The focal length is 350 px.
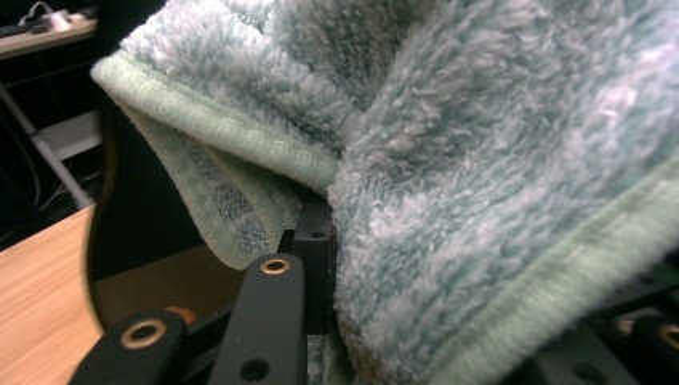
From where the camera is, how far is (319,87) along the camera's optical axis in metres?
0.09

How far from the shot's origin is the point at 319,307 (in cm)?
8.5

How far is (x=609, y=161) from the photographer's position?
4.8cm

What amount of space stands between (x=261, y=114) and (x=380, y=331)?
5.9cm

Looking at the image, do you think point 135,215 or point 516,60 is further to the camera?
point 135,215

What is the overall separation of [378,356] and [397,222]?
28mm

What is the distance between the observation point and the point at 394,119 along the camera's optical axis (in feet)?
0.25

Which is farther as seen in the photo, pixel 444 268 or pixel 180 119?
pixel 180 119

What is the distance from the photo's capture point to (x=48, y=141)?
1.46 m

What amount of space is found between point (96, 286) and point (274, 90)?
0.13 meters

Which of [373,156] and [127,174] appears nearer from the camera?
[373,156]

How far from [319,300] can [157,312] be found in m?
0.04

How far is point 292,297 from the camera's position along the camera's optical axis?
65 mm

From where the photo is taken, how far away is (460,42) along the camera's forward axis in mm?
64

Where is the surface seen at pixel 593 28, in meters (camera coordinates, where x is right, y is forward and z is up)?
(0.040, 0.054, 0.026)

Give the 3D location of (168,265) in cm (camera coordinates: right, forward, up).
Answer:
(-7.8, 15.9, -3.4)

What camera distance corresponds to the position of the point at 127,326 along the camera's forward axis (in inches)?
2.39

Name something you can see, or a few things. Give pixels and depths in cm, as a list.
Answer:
- cloth (481, 175): 6.5 cm
